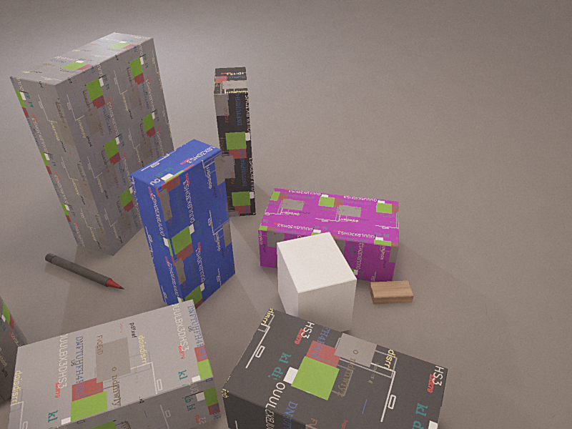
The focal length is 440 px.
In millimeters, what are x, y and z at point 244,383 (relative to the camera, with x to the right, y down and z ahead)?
(-34, 138, 361)

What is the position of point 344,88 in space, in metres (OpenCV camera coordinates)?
(0.134, -0.286, 1.001)

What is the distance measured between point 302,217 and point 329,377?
0.711 ft

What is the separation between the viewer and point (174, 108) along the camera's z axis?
925 millimetres

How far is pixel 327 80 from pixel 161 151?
550mm

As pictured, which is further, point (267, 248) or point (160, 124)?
point (160, 124)

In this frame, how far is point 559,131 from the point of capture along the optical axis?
2.730 ft

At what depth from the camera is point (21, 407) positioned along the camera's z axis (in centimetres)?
34.3

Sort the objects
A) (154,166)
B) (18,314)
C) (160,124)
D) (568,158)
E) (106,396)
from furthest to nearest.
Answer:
1. (568,158)
2. (160,124)
3. (18,314)
4. (154,166)
5. (106,396)

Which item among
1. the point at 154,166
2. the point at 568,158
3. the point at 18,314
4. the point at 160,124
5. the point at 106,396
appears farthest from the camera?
the point at 568,158

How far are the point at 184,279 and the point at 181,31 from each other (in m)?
1.119

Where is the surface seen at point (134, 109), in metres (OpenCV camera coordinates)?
(-0.187, -0.130, 0.548)

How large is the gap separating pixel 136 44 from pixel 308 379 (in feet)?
1.389

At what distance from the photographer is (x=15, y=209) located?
65.6 centimetres

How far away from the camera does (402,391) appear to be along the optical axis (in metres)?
0.354

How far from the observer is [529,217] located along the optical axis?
0.631 m

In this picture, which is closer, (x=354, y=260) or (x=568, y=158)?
(x=354, y=260)

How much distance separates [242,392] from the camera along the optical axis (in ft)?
1.164

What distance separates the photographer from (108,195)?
0.538 m

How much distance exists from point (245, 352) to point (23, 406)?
0.176 m

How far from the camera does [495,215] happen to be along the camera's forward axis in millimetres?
634

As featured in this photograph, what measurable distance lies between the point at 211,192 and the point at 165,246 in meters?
0.070
